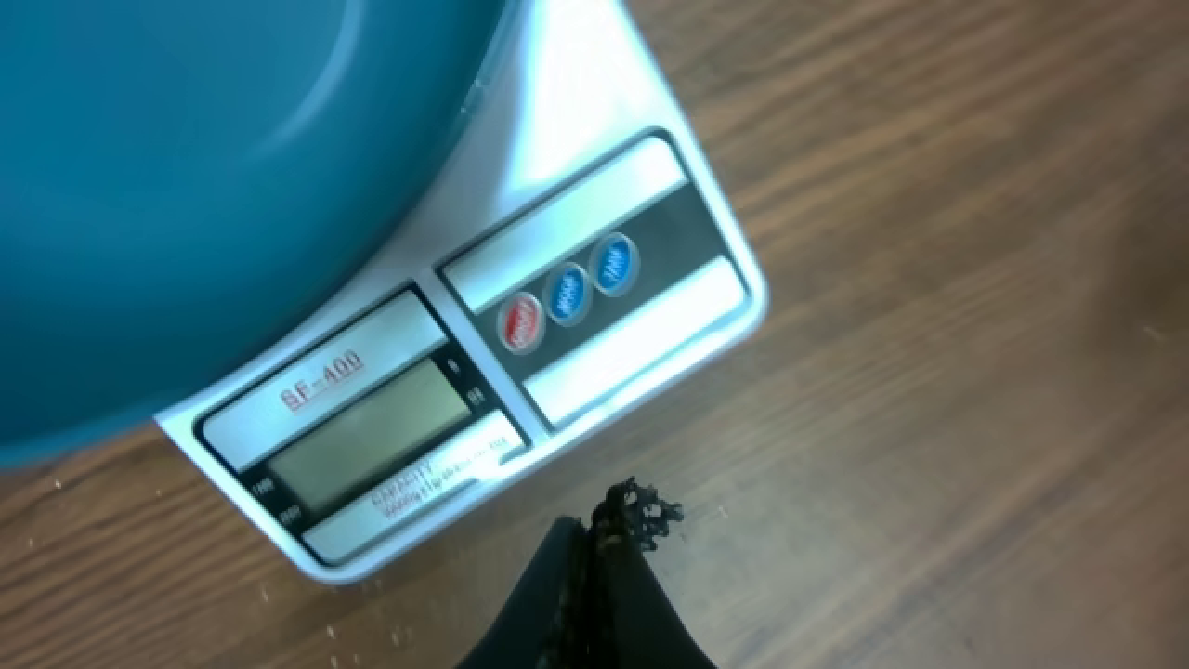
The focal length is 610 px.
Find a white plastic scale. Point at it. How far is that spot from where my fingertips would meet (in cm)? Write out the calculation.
Where the fingertips would meet: at (590, 550), depth ~ 9.5 cm
White plastic scale: at (563, 281), depth ~ 15.6 cm
Forward = object depth - fingertip depth = 15.6 - 9.5 = 6.1 cm
Right of the fingertips ~ -0.7 cm
Down from the fingertips ~ -4.8 cm
Total distance = sqrt(forward**2 + right**2 + down**2) = sqrt(6.1**2 + (-0.7)**2 + (-4.8)**2) = 7.8 cm
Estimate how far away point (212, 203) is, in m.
0.145
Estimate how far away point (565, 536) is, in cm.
8.5
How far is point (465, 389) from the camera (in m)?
0.160
